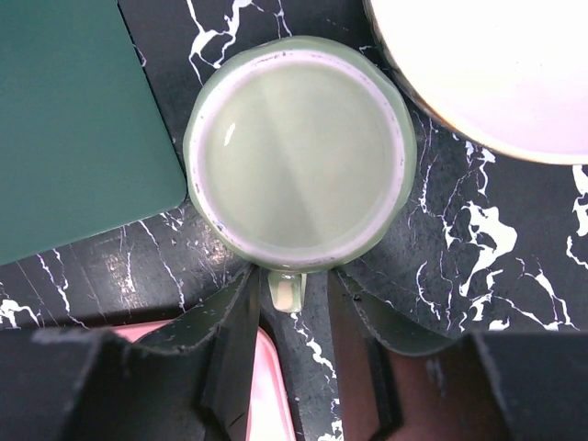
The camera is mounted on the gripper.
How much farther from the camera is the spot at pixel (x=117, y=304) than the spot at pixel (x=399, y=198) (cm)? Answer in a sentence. The front-to-back separation from the spot at pixel (x=399, y=198) back to the spot at pixel (x=117, y=304) is 11.5 cm.
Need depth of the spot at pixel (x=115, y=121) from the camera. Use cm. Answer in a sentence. The spot at pixel (x=115, y=121) is at a depth of 20.4 cm.
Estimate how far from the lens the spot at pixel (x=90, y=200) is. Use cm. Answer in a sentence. The camera sees the spot at pixel (x=90, y=200) at a depth of 21.7 cm.
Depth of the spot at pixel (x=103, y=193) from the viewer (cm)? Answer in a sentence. The camera is separated from the spot at pixel (x=103, y=193) by 21.6 cm.
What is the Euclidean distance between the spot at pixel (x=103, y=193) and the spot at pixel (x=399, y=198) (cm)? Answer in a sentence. The 3D distance between the spot at pixel (x=103, y=193) and the spot at pixel (x=399, y=198) comes to 17.9 cm.
